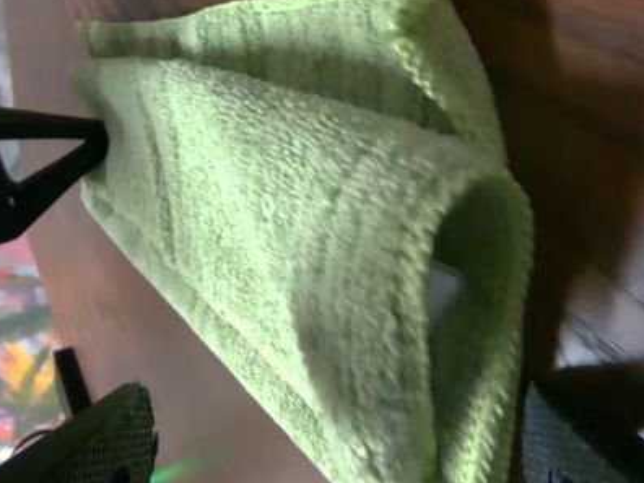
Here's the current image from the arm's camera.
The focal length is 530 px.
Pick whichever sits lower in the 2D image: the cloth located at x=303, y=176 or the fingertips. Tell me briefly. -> The fingertips are lower in the 2D image.
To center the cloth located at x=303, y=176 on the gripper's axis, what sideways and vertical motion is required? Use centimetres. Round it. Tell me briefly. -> Correction is 1cm left and 4cm up.
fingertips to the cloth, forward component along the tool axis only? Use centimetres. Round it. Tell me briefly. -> Around 2cm to go.
